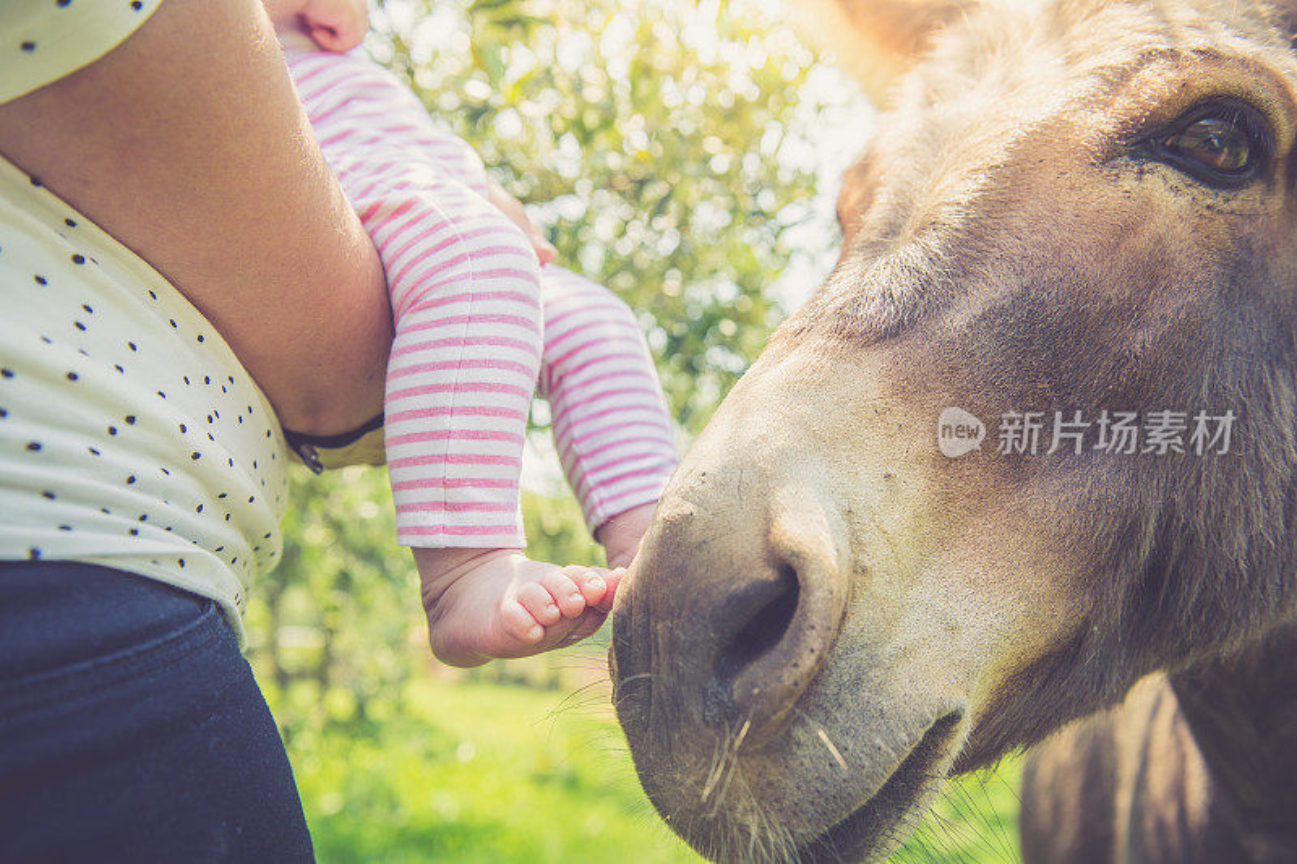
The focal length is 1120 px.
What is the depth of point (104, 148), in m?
0.379
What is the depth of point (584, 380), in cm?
59.5
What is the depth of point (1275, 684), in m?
0.701
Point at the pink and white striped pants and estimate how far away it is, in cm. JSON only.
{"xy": [480, 328], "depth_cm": 50.6}
